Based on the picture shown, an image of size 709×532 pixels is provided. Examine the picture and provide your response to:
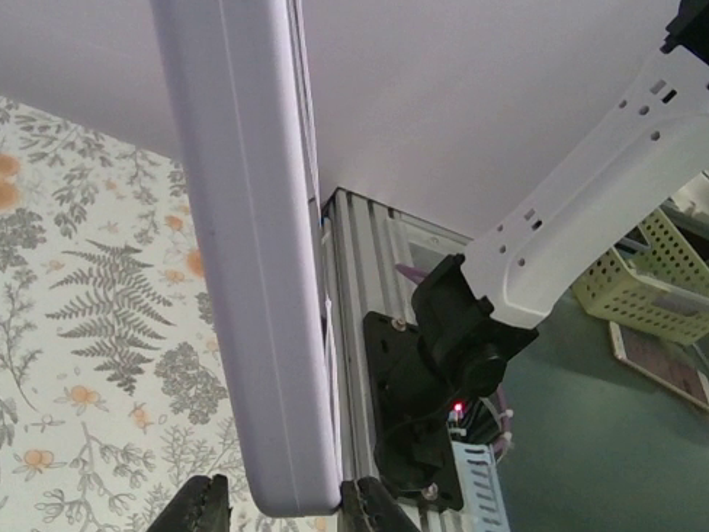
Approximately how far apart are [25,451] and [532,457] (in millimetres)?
450

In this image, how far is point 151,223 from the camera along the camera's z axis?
0.577 meters

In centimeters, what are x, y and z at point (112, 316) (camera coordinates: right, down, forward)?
(-19.2, 4.0, 47.9)

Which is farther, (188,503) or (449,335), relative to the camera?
(449,335)

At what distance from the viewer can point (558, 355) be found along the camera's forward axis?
770mm

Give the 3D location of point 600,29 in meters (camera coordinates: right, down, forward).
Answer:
(0.257, -0.249, 0.707)

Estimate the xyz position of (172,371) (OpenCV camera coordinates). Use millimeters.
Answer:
(-141, 81, 471)

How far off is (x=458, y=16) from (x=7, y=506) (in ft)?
1.987

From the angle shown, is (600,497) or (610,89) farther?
(610,89)

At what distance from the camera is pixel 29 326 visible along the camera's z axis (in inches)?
17.00

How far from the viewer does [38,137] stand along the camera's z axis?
58.2cm

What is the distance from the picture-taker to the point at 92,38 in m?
0.632

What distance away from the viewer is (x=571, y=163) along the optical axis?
0.434 m

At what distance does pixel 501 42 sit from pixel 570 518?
47.9cm

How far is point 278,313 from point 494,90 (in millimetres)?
716

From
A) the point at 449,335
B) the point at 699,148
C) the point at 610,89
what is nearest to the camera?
the point at 699,148

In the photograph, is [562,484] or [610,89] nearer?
[562,484]

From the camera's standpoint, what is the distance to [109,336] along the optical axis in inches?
18.25

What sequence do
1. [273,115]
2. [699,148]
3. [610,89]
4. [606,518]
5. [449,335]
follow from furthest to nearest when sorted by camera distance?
[610,89] > [606,518] > [449,335] > [699,148] > [273,115]

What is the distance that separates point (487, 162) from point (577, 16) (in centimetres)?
18.3

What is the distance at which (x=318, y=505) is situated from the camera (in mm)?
84

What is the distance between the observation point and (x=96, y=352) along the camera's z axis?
1.463 feet

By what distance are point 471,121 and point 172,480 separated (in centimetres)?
53.5
